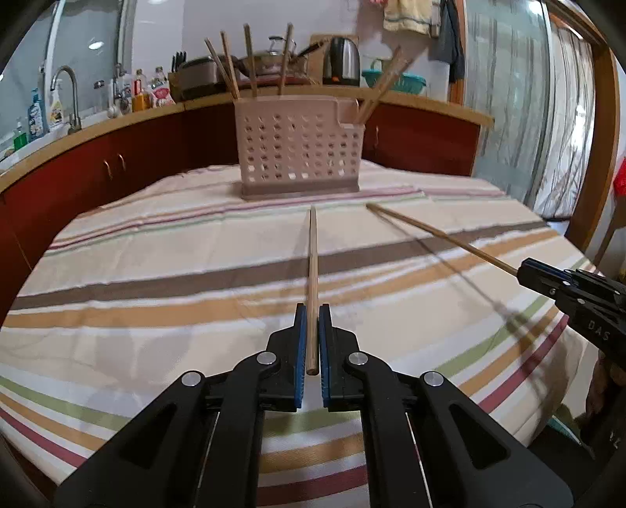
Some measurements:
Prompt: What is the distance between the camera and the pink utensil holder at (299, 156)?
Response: The camera is 31.7 cm from the pink utensil holder at (299, 156).

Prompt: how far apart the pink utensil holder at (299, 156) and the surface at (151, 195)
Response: About 29.2 cm apart.

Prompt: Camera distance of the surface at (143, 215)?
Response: Looks like 30.8 cm.

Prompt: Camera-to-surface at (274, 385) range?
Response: The surface at (274, 385) sits about 6.8 cm away.

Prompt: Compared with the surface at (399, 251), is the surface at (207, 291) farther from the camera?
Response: nope

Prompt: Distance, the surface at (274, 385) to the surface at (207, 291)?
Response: Approximately 14.7 cm.

